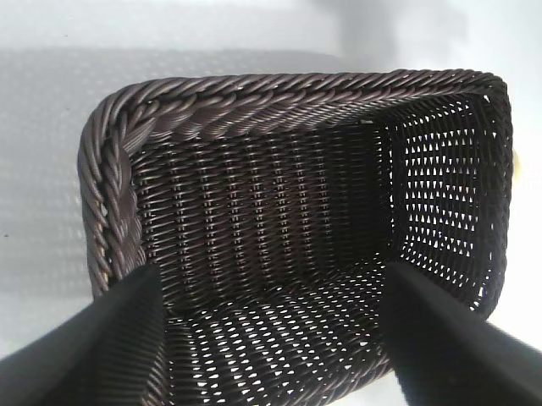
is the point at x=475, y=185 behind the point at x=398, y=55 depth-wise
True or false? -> false
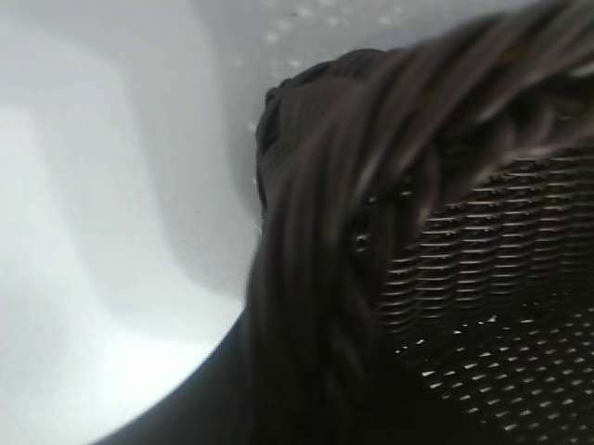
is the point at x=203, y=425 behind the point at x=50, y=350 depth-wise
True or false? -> false
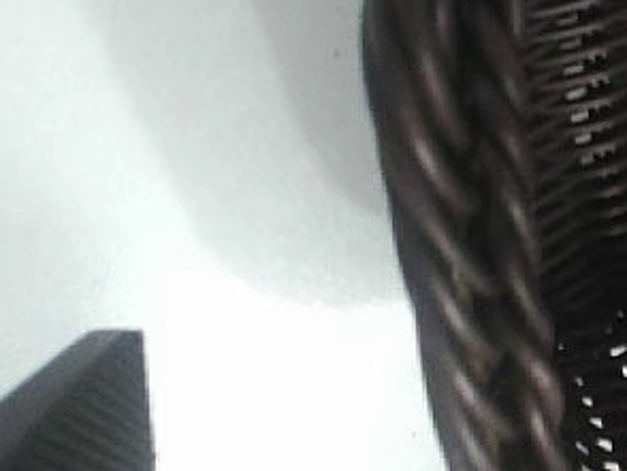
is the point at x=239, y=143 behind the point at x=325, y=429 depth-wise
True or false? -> false
